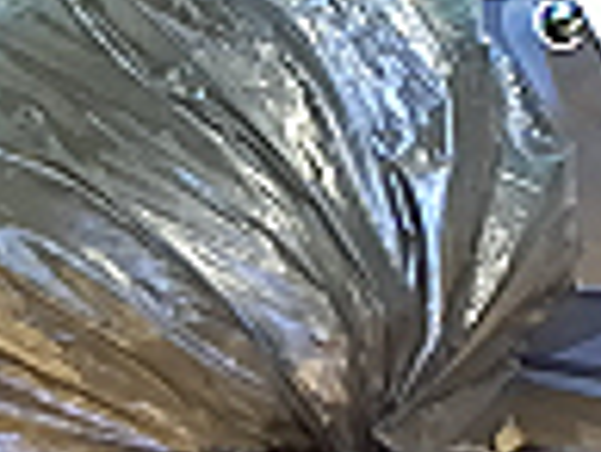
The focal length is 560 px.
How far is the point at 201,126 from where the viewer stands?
13.5cm

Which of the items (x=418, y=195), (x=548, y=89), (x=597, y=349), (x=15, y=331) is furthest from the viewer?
(x=548, y=89)

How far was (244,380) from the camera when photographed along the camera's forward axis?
0.389ft

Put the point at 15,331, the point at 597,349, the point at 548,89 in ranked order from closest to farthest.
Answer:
the point at 15,331, the point at 597,349, the point at 548,89

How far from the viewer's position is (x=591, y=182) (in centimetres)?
58.5

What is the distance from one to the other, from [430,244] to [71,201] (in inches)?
3.34

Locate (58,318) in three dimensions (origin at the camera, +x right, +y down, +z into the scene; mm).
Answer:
(-52, 20, 116)

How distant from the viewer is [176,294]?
0.119 metres

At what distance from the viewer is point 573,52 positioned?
62.3 centimetres

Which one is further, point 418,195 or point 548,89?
point 548,89

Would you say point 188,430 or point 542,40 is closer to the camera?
point 188,430

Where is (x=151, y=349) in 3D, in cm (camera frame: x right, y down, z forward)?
(-3.2, 2.6, 11.7)

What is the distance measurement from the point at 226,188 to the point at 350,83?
0.153 ft

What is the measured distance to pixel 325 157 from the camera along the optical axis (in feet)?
0.446

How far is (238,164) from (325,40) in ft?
0.159

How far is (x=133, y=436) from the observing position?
117 millimetres

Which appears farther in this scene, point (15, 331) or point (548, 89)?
point (548, 89)

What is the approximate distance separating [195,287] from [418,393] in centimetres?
5.6

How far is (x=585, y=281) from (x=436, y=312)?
470mm

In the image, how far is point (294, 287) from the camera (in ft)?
0.401

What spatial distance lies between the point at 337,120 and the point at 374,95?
0.052ft

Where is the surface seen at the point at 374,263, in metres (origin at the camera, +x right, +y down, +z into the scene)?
(0.016, 0.008, 0.129)

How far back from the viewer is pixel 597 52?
24.80 inches
